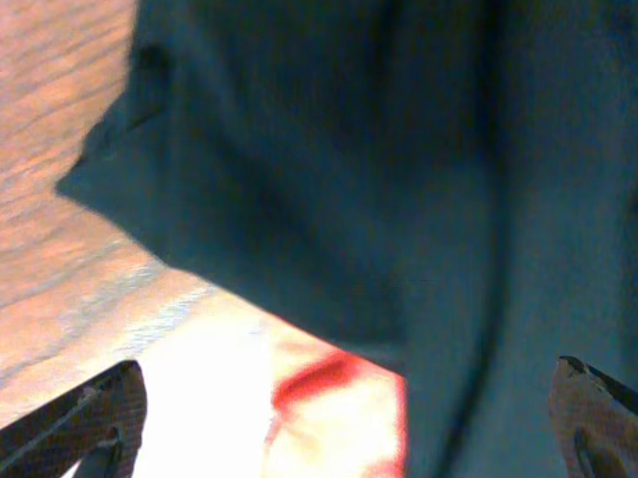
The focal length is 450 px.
how far left or right do the fingers have to go to be in line with the dark fabric @ (463, 165)
Answer: right: 4.4 cm
How far does the TCP still need to travel forward to reach the level of the dark fabric @ (463, 165)?
Answer: 9.2 cm
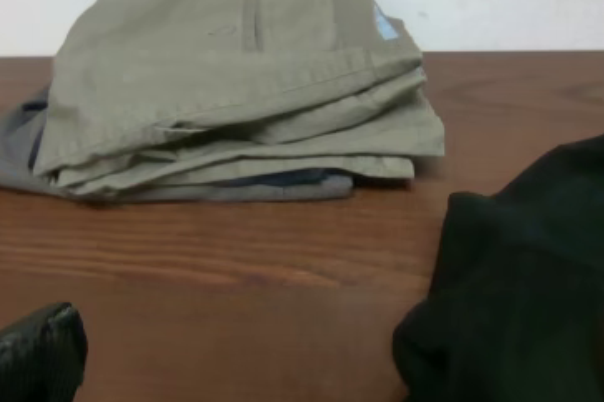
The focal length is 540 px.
how far left or right do the fingers have to go to be in line with the fabric @ (233, 77)
Answer: left: 7.4 cm
How far does the TCP still need to travel forward to reach the level of the fabric @ (233, 77)?
Answer: 28.3 cm
